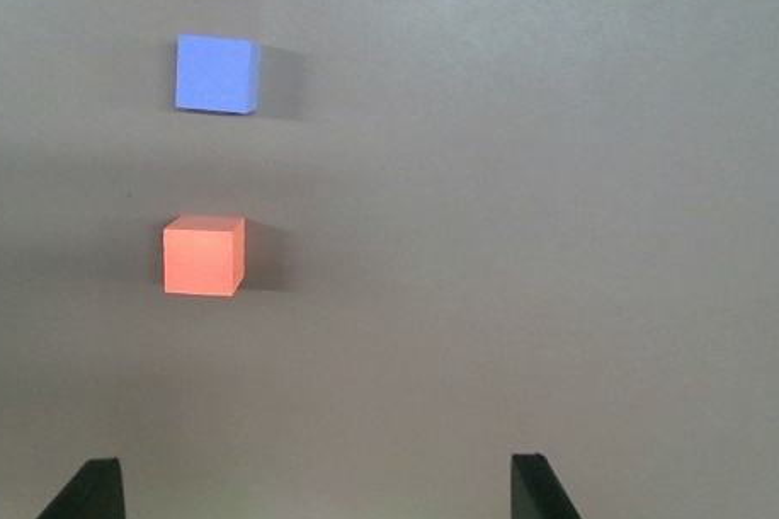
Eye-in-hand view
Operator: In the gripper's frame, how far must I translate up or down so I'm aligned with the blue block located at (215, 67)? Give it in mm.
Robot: 147 mm up
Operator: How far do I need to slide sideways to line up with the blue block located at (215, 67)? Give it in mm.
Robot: 106 mm to the left
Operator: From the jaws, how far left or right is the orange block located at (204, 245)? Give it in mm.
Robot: 124 mm to the left
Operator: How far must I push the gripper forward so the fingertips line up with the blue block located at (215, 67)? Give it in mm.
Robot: 401 mm
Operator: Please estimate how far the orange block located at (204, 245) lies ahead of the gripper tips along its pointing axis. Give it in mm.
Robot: 423 mm
